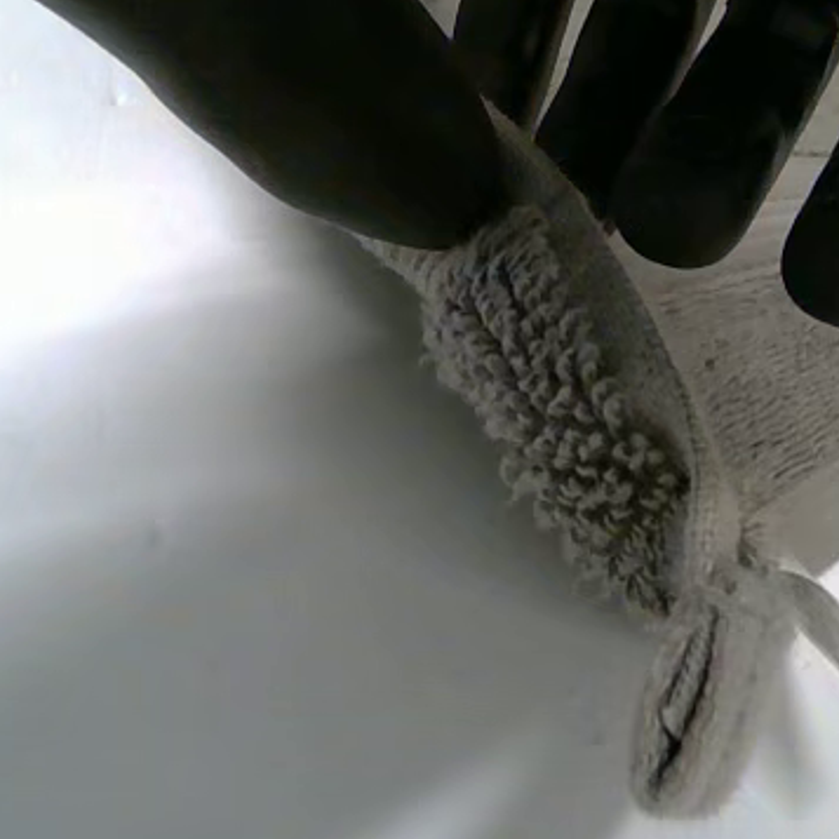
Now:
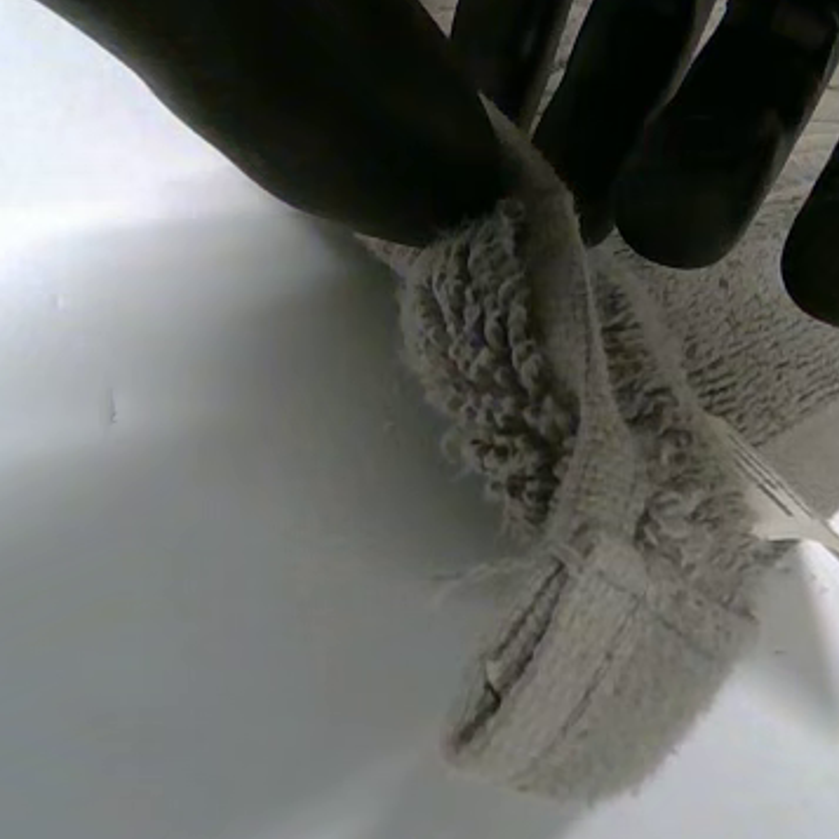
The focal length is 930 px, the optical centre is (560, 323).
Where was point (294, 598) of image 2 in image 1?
[301, 689]
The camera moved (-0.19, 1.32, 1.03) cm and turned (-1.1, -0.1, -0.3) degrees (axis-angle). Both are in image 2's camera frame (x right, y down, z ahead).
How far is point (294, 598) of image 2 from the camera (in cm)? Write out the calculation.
Same point in image 1: (301, 689)
Lens distortion: small
Corrected for the turn = (301, 689) rotated by (1.1, 0.1, 0.3) degrees = (303, 667)
Parallax in y = 667 - 598 = 69 px
Pixels from centre = 667 - 323 = 344 px
Depth = (focal length × move down - pixels from centre × move ahead) / parallax = (930 × 1.32 - 344 × 1.03) / 69 = (1227.6 - 354.32) / 69 = 873.28 / 69 = 12.7 cm
